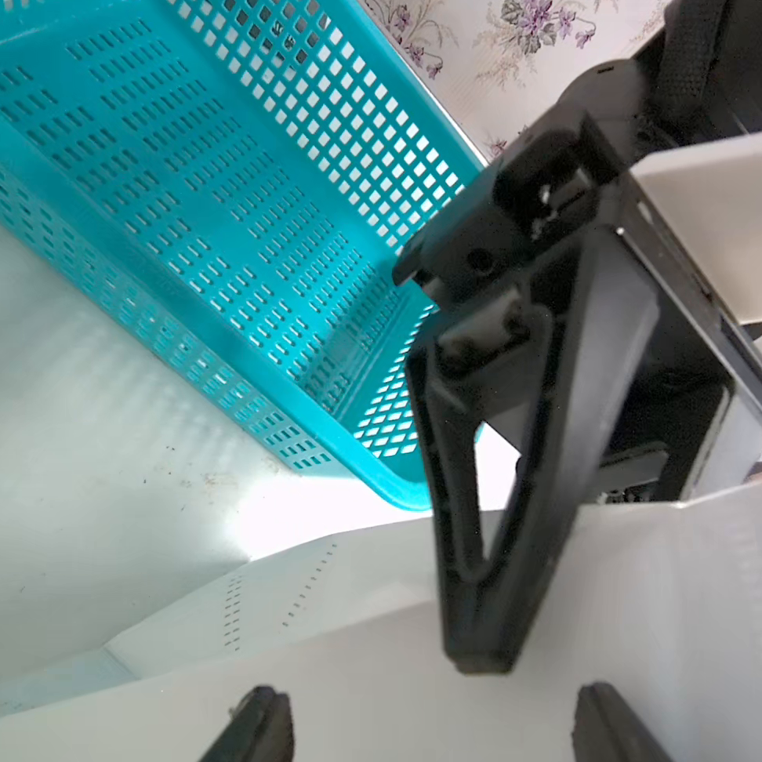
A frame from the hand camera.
**Question:** Give me the side offset to the turquoise basket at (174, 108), measured from the fingertips.
**Answer:** left by 17.8 centimeters

**Question:** Distance from the jaw tips to the turquoise basket along the approach axis?
**Answer:** ~34.1 centimeters

